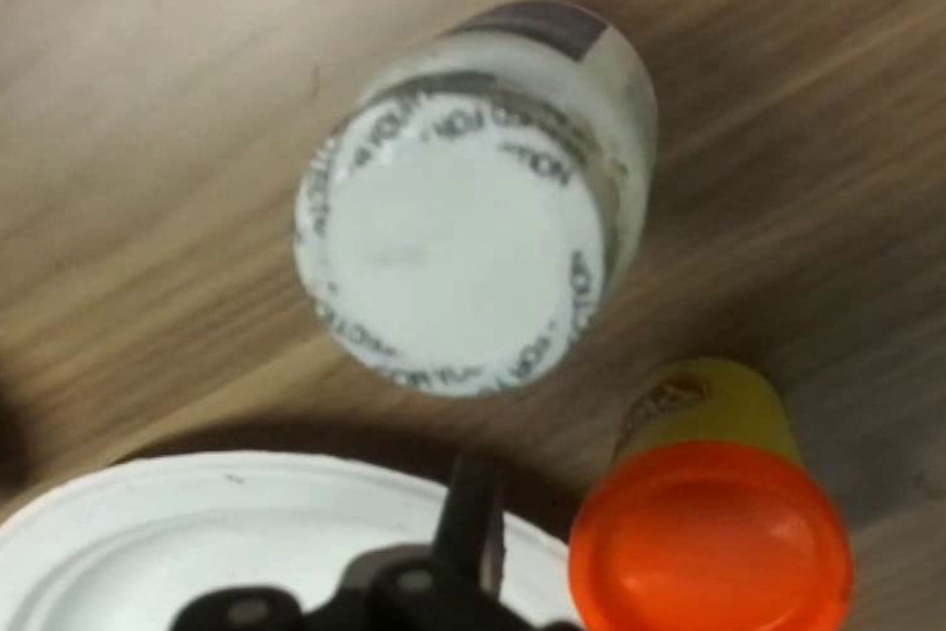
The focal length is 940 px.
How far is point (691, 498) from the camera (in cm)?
16.4
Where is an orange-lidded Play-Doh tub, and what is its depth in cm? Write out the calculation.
Location: (710, 563)
Opposite edges: (573, 599), (811, 477)
Apparent span = √((811 − 573)² + (599 − 477)²) = 267 px
Actual span ≈ 4.9 cm
Depth = focal length × actual span / apparent span = 940 × 4.9 / 267 = 17.3 cm
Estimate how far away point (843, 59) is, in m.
0.18
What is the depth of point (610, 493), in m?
0.16
